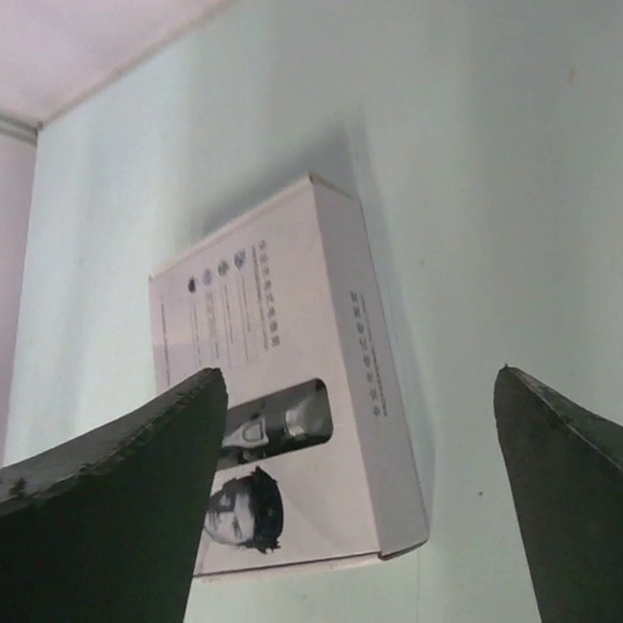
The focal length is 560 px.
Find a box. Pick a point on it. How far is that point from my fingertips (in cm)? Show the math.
Where the fingertips would meet: pixel (359, 378), depth ~ 14.9 cm
Box: pixel (266, 310), depth ~ 42.9 cm
Forward = object depth - fingertip depth = 42.9 - 14.9 = 28.0 cm
Right of the fingertips ~ -7.2 cm
Down from the fingertips ~ -2.0 cm
Total distance = sqrt(forward**2 + right**2 + down**2) = sqrt(28.0**2 + (-7.2)**2 + (-2.0)**2) = 29.0 cm
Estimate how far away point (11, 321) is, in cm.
87.1
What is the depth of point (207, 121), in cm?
62.5
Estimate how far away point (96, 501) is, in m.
0.08
